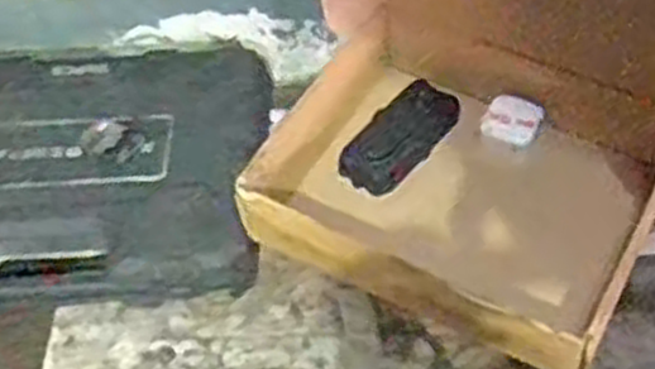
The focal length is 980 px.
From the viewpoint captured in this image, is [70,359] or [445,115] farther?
[70,359]

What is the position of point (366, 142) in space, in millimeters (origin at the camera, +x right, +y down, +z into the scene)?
(31, -34, 791)

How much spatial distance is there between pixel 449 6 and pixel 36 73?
20.96 inches

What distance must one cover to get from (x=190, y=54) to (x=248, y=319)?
0.31 m

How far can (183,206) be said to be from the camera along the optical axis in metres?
1.03

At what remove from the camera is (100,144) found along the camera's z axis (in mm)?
1025

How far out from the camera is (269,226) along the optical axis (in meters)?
0.71

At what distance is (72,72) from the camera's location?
3.625ft

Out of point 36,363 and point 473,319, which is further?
point 36,363

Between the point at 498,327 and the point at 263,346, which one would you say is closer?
the point at 498,327

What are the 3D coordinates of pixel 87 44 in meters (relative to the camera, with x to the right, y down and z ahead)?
(-0.263, -0.157, 1.128)

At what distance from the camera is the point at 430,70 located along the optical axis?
80.8 centimetres

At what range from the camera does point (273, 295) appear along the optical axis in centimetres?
99.0

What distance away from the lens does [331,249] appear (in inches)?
27.21

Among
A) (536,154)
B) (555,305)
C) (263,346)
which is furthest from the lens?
(263,346)

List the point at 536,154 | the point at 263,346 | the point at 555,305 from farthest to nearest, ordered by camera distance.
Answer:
the point at 263,346, the point at 536,154, the point at 555,305

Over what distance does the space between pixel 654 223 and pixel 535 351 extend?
0.18 meters

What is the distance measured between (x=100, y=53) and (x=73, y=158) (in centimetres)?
15.1

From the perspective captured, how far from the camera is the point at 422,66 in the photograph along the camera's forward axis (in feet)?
2.65

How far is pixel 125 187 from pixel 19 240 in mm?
108

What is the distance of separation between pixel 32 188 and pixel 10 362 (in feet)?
0.54

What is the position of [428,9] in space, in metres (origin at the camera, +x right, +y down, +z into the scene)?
(0.078, -0.137, 0.760)

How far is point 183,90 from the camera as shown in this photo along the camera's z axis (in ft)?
3.57
